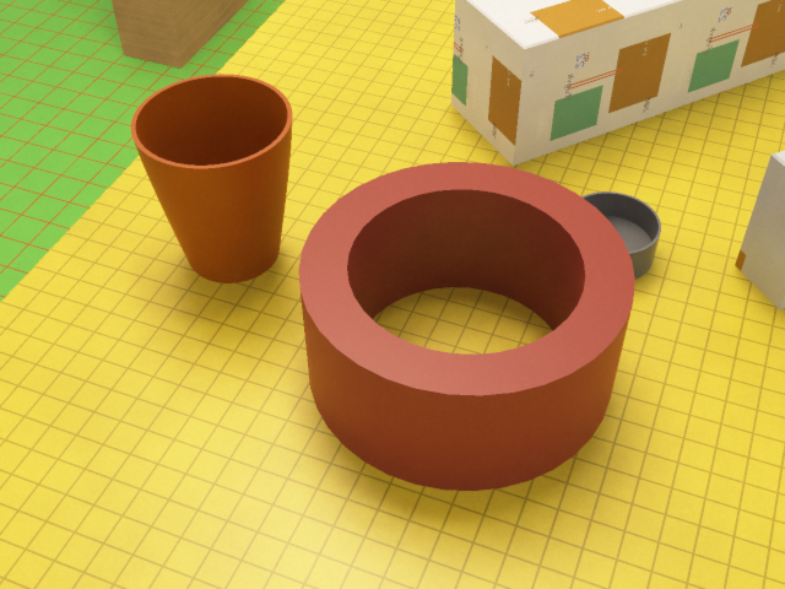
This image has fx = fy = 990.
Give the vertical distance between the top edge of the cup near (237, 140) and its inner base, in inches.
2.4
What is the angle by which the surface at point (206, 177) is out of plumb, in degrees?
6
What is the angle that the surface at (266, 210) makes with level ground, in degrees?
81
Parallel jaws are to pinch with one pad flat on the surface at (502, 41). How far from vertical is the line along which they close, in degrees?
90
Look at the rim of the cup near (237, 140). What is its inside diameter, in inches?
2.1
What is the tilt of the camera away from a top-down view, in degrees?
45
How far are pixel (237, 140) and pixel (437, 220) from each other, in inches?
3.5
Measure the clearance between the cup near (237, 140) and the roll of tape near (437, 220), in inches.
1.0
